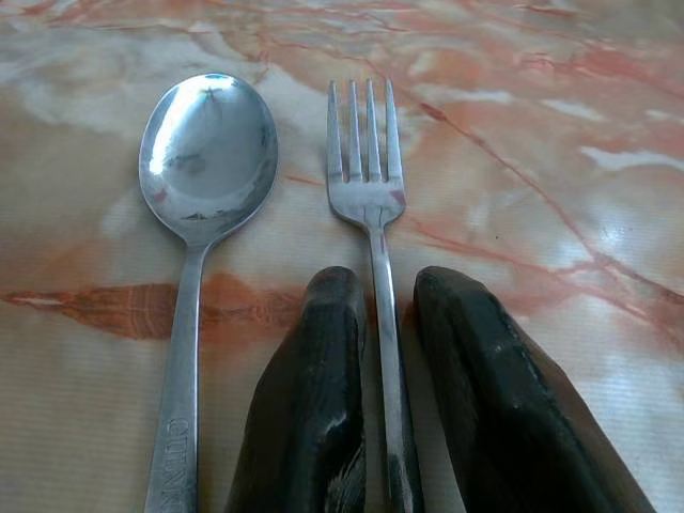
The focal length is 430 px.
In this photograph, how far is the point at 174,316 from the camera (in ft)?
0.305

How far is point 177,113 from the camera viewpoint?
11.3 centimetres

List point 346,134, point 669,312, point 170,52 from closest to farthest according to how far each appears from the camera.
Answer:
point 669,312, point 346,134, point 170,52

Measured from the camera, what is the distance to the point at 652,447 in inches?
3.22

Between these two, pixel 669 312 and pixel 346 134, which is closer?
pixel 669 312

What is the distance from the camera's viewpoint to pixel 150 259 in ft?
0.346

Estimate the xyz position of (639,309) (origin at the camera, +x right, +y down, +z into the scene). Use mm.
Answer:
(70, 13, 101)

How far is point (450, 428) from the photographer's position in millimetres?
81

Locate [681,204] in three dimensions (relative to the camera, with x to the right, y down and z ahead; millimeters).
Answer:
(96, -14, 122)

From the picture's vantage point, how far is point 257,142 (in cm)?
11.6

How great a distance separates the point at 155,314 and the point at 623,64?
19.1 cm

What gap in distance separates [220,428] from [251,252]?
42mm

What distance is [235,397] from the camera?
8.5 centimetres

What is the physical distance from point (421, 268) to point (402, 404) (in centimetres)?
3.7

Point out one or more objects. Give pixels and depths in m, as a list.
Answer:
- spoon (208,149): 0.111 m
- fork (368,201): 0.117 m

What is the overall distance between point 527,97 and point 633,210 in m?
0.056

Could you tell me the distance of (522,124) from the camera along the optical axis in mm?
143

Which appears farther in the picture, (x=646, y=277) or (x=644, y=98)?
(x=644, y=98)
